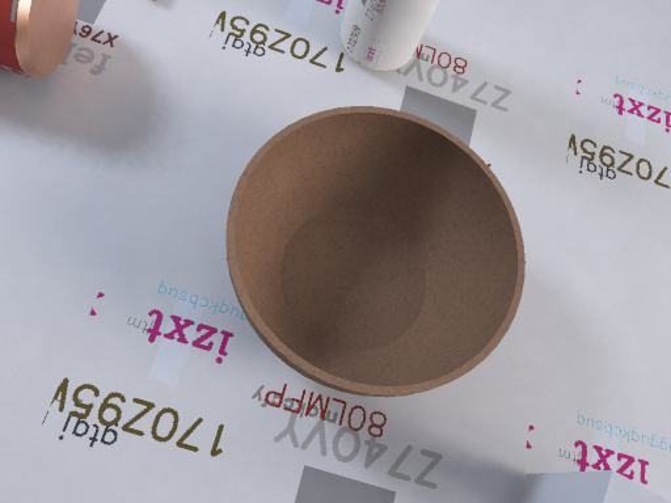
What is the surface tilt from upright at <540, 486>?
~0 degrees
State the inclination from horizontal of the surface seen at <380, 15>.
~90 degrees
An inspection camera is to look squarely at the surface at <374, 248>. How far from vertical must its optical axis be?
~0 degrees
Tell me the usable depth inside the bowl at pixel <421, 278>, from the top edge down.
~6 cm
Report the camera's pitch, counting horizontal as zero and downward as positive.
~67 degrees
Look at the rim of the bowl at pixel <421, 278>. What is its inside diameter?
~14 cm
